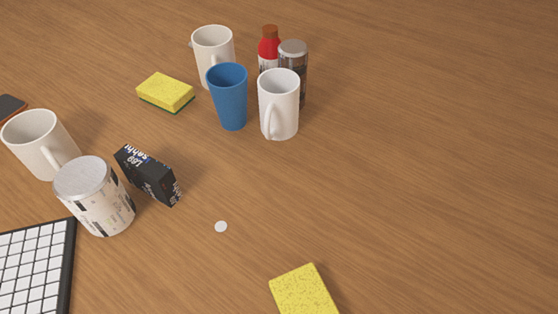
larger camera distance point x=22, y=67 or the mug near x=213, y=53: Point x=22, y=67.
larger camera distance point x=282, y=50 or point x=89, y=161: Point x=282, y=50.
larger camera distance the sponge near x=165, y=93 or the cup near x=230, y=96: The sponge.
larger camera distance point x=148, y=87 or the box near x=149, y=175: Point x=148, y=87.
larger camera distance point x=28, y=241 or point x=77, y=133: Point x=77, y=133.
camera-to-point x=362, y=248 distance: 19.9in.
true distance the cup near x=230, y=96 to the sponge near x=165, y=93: 6.9in.
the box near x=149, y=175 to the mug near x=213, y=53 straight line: 11.0in.
